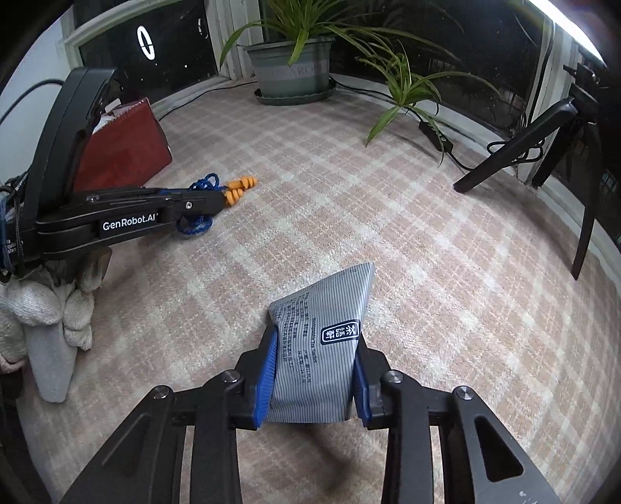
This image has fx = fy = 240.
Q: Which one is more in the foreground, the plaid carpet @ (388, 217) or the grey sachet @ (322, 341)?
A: the grey sachet
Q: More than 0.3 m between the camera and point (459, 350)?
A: no
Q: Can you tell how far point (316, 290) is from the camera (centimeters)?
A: 12.2 cm
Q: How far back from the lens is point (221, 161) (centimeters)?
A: 24.0 cm
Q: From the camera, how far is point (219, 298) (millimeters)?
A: 149 mm
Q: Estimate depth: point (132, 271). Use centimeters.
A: 16.7 cm
